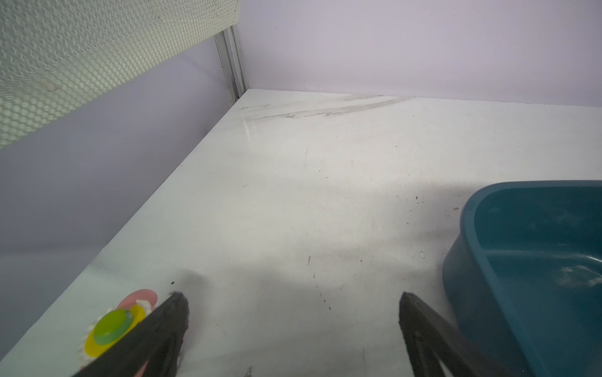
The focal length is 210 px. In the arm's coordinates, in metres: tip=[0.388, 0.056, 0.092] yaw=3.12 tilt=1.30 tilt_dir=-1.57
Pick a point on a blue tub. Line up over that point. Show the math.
Blue tub: at (523, 262)
Where the gripper would land: (303, 351)
Error right in the picture ≈ 0.172 m
Error up in the picture ≈ 0.047 m
Picture right, in the arm's axes = (cos(yaw), sin(yaw)) = (cos(3.12), sin(3.12)) = (-1.000, 0.022)
Picture up, in the arm's axes = (-sin(yaw), cos(yaw)) = (-0.022, -1.000)
Move = error right × picture right + error up × picture up = 0.172 × (-1.000, 0.022) + 0.047 × (-0.022, -1.000) = (-0.173, -0.043) m
Target = tip + move = (0.388, 0.056) + (-0.173, -0.043) = (0.215, 0.013) m
Distance to move = √((-0.173)² + (-0.043)²) = 0.178 m
Lined up to begin with (within 0.02 m)? 0.178 ≥ 0.02, so no
